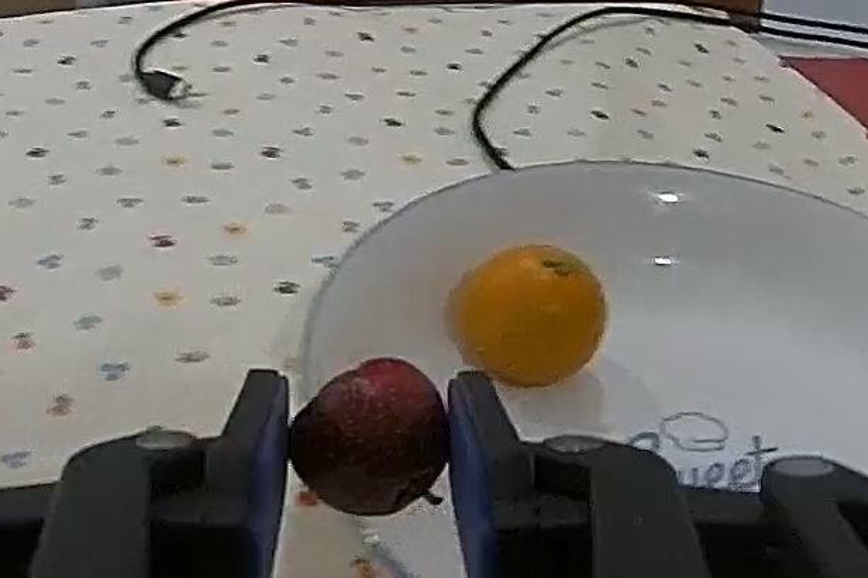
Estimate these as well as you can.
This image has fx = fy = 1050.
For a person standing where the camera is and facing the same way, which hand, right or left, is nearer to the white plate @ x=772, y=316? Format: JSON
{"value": "right"}
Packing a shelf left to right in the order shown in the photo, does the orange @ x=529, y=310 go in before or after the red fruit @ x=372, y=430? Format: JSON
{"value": "after"}
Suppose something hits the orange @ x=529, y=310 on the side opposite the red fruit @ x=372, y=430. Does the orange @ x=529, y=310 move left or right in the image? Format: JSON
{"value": "left"}
